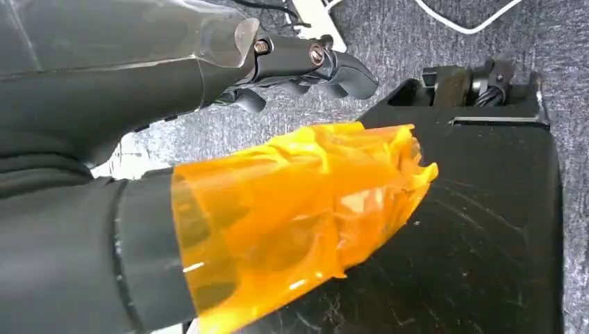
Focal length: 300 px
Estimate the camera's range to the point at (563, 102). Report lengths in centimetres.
40.6 cm.
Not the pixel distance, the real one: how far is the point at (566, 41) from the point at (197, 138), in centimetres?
83.0 cm.
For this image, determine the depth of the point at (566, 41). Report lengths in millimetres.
397 mm.
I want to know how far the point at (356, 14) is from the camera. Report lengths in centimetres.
56.8 cm.
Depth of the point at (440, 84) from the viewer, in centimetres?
15.9 cm.
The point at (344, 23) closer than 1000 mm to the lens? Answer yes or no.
Yes.
